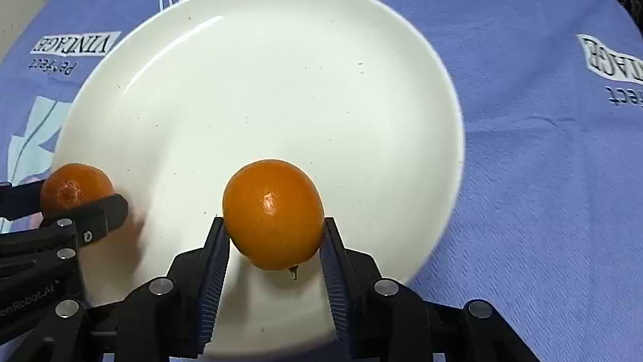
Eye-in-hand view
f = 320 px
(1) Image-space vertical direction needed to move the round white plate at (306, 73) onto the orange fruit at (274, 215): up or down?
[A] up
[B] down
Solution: [B] down
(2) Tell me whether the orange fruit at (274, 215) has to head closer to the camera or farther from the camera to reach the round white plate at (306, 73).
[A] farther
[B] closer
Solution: [A] farther
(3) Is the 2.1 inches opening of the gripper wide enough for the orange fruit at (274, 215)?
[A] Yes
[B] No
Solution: [A] Yes
